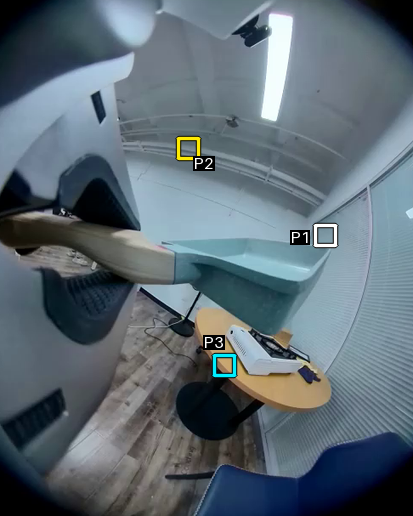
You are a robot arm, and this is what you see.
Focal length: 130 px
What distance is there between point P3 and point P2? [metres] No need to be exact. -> 2.7m
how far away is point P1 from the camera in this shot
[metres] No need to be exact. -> 1.3m
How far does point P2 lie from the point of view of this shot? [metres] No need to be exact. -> 1.8m
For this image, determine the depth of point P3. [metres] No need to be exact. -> 0.4m
